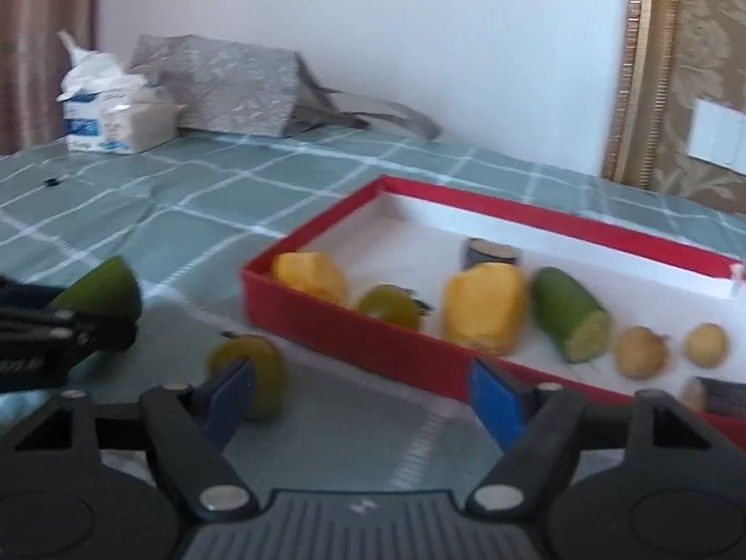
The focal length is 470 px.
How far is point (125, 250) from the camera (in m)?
0.316
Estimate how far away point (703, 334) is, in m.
0.223
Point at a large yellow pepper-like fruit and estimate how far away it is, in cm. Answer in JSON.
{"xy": [482, 298], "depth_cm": 23.7}
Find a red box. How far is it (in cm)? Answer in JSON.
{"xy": [646, 273], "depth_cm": 31.5}
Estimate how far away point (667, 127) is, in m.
0.582
